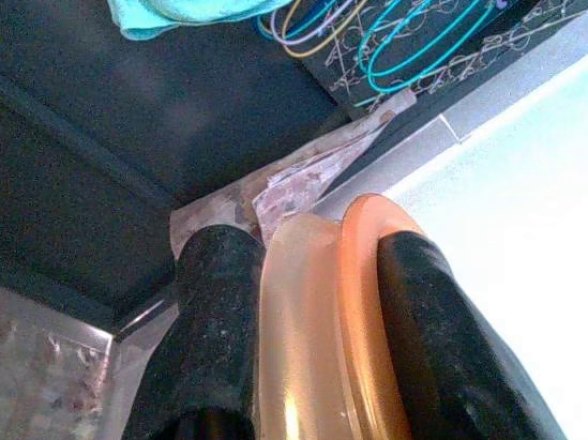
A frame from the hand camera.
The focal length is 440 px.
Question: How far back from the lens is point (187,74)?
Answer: approx. 0.62 m

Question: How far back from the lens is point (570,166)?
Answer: approx. 0.49 m

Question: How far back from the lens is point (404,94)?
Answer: approx. 0.65 m

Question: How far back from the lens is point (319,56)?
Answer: approx. 0.58 m

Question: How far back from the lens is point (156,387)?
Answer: approx. 0.06 m

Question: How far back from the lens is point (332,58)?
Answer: approx. 0.59 m

